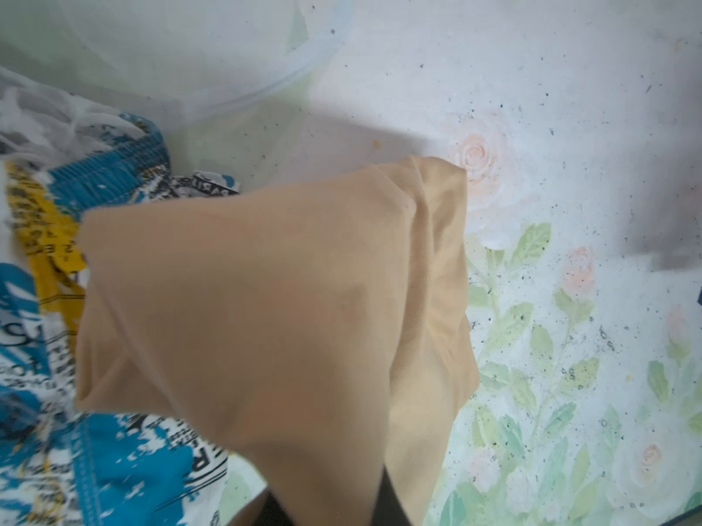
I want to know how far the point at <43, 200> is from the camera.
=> 115 millimeters
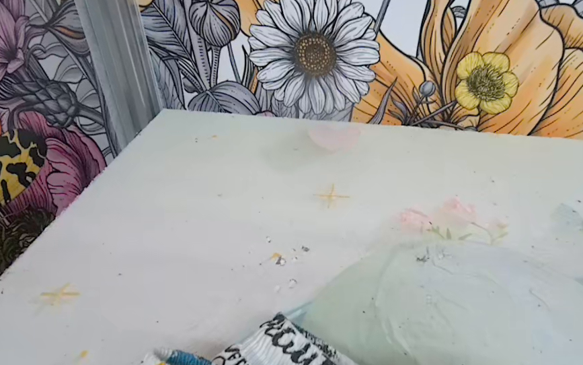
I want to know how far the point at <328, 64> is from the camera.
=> 460 millimeters
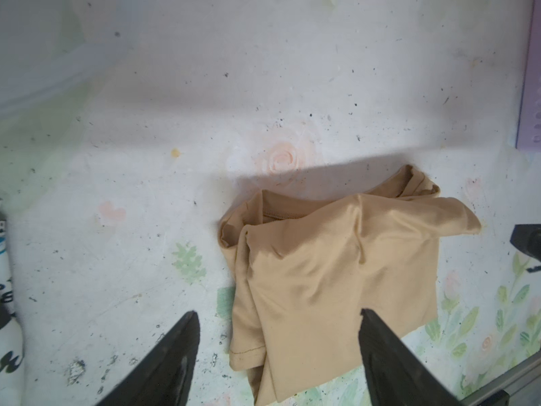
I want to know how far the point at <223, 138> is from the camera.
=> 185 millimeters
